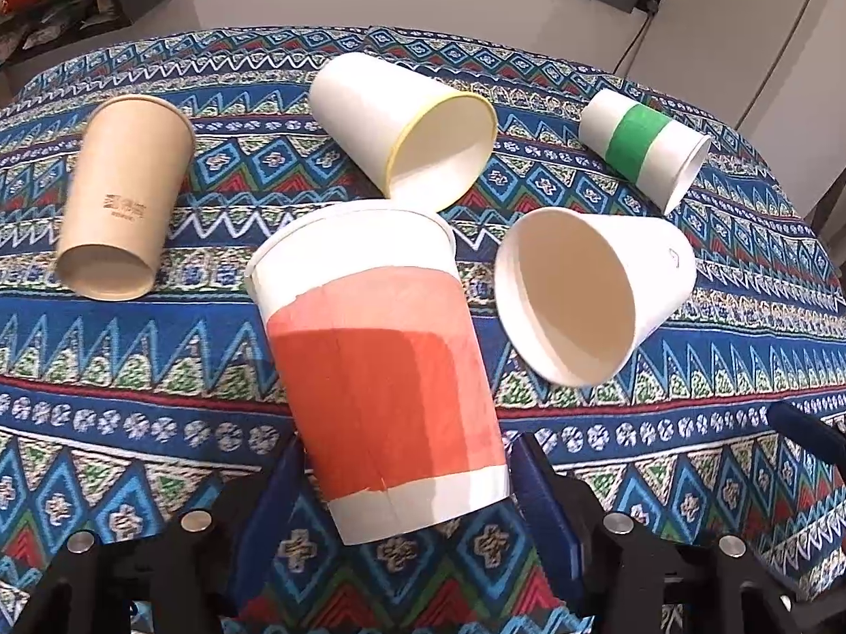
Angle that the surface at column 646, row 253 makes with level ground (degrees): 19
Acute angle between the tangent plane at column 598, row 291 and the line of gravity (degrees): 11
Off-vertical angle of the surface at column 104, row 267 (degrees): 10
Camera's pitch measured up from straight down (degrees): 34
